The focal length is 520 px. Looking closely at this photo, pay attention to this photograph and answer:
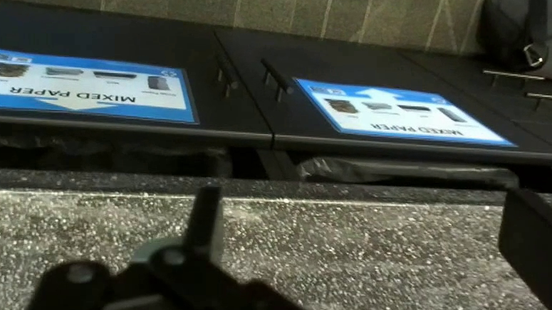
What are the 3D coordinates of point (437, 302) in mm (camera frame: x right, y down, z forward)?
(176, 161, 580)

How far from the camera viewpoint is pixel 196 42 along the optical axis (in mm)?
1030

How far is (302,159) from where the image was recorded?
674mm

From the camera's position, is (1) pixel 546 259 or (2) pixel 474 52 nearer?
(1) pixel 546 259

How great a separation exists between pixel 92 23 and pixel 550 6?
1.059 metres

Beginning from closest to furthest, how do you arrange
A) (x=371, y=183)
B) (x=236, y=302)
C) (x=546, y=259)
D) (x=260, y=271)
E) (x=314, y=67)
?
1. (x=236, y=302)
2. (x=546, y=259)
3. (x=260, y=271)
4. (x=371, y=183)
5. (x=314, y=67)

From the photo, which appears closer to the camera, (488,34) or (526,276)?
(526,276)

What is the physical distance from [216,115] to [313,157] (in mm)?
138

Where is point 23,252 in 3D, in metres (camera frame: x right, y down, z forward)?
(-0.212, 0.082, 0.437)

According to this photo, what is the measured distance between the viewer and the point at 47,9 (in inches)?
41.87

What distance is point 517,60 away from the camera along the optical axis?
1258 millimetres

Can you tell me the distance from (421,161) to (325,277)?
10.78 inches

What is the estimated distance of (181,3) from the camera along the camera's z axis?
1195 millimetres

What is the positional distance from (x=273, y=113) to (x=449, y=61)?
2.355 ft

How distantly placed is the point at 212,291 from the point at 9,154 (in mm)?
596

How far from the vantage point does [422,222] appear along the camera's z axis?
0.523 meters

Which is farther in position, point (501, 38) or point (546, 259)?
point (501, 38)

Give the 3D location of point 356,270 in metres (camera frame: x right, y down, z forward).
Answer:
(0.081, 0.116, 0.534)

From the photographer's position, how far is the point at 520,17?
130.4 cm

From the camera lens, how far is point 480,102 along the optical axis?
3.215ft

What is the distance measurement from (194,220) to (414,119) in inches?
28.48

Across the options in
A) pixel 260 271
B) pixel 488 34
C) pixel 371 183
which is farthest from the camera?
pixel 488 34

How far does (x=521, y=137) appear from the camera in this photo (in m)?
0.822
